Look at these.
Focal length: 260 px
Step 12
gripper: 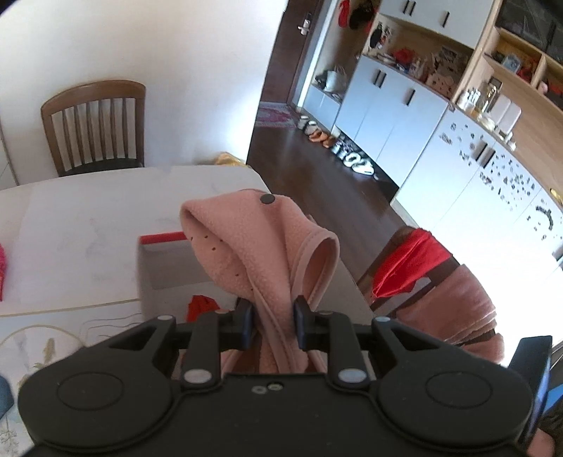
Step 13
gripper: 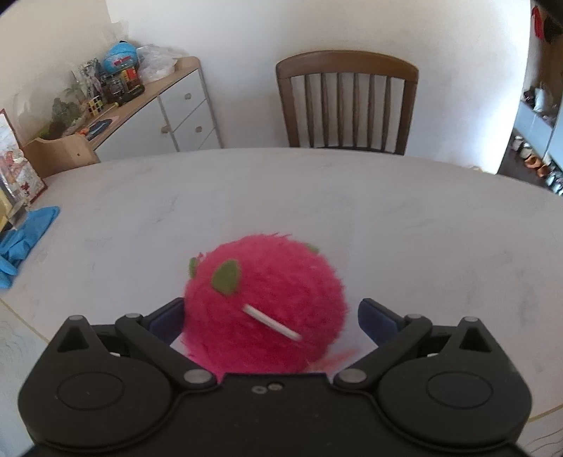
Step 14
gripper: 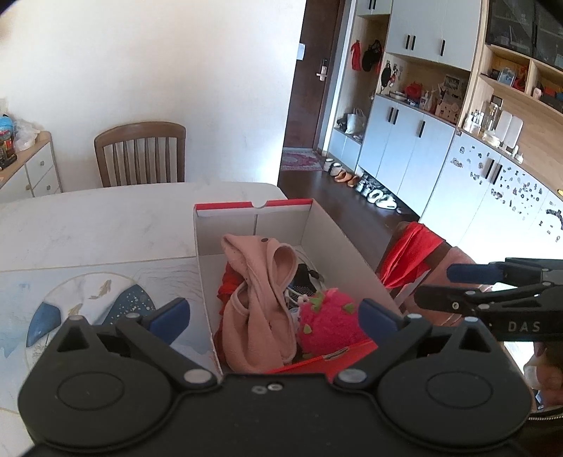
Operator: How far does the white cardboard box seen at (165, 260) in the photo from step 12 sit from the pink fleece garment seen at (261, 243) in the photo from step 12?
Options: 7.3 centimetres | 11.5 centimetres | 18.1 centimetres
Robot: 18.1 centimetres
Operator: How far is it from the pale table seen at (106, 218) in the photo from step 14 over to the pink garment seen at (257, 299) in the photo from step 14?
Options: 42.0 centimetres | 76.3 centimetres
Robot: 42.0 centimetres
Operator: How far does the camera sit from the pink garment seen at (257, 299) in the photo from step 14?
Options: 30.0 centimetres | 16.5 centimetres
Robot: 30.0 centimetres
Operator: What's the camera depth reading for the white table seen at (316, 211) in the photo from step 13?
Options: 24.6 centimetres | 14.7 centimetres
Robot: 24.6 centimetres
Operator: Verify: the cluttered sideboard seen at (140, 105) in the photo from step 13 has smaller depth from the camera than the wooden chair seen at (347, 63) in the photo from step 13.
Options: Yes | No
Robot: Yes
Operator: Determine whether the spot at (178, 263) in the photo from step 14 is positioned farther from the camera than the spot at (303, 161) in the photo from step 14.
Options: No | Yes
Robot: No
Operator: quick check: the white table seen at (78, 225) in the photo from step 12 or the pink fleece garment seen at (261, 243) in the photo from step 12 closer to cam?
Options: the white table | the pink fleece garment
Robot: the pink fleece garment
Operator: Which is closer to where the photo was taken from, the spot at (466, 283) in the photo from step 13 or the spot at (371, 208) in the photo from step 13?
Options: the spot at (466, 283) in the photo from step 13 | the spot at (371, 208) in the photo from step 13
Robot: the spot at (466, 283) in the photo from step 13
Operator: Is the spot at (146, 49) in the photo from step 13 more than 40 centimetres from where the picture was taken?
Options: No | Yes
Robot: Yes
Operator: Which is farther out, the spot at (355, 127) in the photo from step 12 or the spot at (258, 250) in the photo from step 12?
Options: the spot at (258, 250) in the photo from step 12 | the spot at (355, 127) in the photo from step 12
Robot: the spot at (355, 127) in the photo from step 12
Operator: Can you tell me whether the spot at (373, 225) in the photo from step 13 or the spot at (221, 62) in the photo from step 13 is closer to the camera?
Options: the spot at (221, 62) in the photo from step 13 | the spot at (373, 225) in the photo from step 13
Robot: the spot at (373, 225) in the photo from step 13
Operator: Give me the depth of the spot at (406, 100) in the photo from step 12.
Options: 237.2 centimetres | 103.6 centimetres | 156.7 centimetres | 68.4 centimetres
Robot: 156.7 centimetres
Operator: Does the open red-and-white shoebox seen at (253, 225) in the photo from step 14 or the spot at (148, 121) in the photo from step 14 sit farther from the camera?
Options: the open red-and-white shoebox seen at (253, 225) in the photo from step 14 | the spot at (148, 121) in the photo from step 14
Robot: the spot at (148, 121) in the photo from step 14
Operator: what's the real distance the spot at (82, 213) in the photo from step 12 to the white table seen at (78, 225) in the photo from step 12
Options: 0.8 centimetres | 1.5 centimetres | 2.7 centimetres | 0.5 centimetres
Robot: 2.7 centimetres
